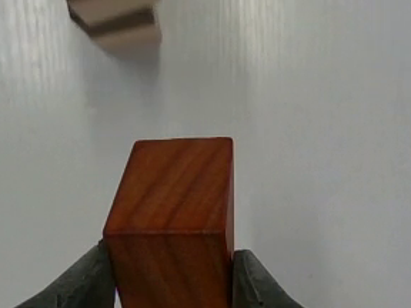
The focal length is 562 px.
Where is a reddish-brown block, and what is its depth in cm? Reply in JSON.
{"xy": [174, 241], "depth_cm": 13.6}
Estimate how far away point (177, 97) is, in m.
0.266
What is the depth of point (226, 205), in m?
0.139
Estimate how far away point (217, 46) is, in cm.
26.3
